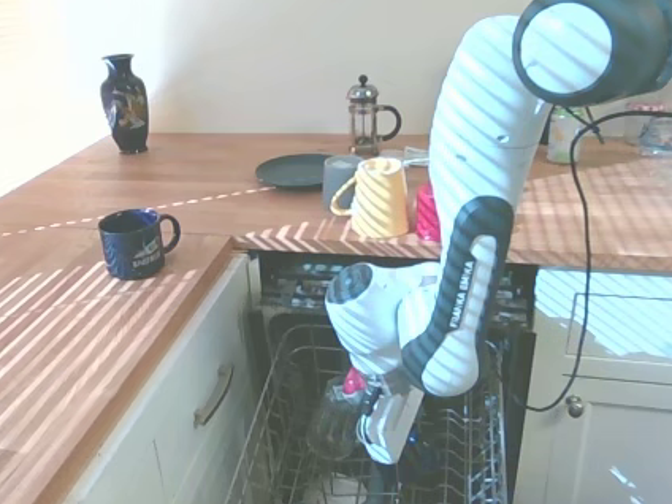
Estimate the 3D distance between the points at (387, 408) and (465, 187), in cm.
35.0
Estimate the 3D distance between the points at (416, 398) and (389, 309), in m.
0.19
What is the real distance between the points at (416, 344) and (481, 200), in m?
0.18
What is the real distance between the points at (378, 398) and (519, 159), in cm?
38.1
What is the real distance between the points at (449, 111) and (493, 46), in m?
0.08
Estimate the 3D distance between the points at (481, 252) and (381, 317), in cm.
18.4
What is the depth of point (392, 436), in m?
0.84
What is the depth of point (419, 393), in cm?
90.8
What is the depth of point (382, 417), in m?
0.83
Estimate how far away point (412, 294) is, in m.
0.78
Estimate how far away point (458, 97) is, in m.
0.62
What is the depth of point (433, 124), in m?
0.67
